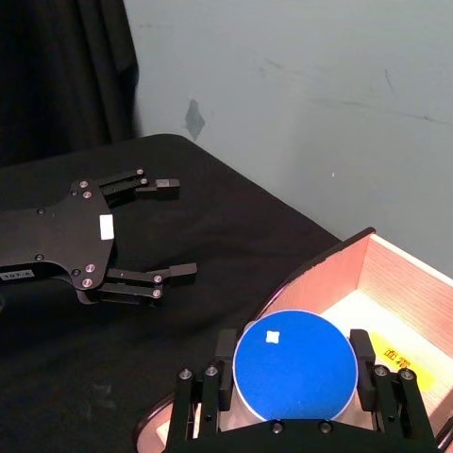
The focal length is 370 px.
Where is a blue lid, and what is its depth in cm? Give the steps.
Location: (295, 368)
Edges: (234, 365), (356, 364)
Size in pixels = sqrt((356 - 234)^2 + (365 - 364)^2) = 122 px
Real size: about 4.7 cm
Distance from the camera = focal length * real size / size in pixels = 370 * 4.7 / 122 = 14.3 cm
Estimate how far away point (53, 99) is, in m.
0.784
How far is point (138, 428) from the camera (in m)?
0.193
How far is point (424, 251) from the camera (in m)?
0.400
